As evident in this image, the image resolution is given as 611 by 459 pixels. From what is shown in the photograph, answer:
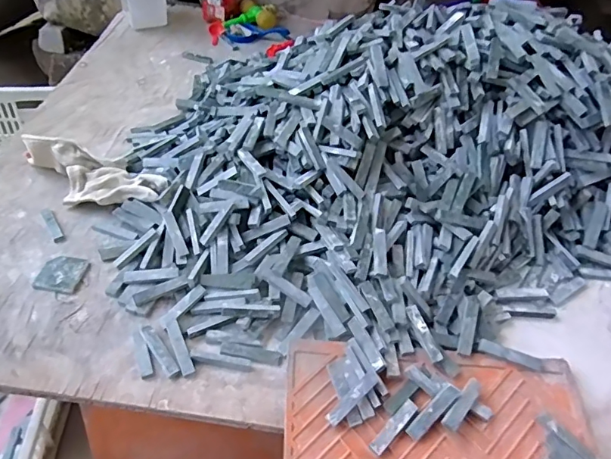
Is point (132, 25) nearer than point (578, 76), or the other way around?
point (578, 76)

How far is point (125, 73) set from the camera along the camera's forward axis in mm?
863

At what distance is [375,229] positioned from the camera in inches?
22.62

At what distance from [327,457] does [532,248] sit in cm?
36.2

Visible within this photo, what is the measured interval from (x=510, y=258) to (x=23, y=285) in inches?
22.78

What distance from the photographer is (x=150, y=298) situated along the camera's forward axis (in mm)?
525

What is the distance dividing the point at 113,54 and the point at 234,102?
36.6cm

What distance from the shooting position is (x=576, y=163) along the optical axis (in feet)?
2.064

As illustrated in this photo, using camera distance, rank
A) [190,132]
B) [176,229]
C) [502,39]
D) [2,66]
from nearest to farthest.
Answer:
[176,229], [502,39], [190,132], [2,66]

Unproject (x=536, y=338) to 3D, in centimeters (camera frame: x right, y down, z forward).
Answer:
(25.6, 12.2, 55.9)

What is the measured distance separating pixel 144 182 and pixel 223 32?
494 millimetres

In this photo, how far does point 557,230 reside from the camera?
637mm

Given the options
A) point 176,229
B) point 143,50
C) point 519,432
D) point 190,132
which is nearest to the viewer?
point 519,432

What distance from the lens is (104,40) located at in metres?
0.922

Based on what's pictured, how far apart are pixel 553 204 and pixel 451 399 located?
0.963 feet

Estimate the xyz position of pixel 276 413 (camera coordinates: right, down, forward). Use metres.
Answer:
(-0.029, 0.180, 0.472)

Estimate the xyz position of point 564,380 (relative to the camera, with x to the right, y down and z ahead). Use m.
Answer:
(0.261, 0.153, 0.511)

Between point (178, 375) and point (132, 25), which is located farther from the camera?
point (132, 25)

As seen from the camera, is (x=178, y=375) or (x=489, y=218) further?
(x=489, y=218)

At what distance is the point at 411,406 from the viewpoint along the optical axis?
470mm

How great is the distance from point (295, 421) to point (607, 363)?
352 mm

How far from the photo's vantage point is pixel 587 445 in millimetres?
476

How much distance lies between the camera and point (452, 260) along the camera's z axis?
0.579 metres
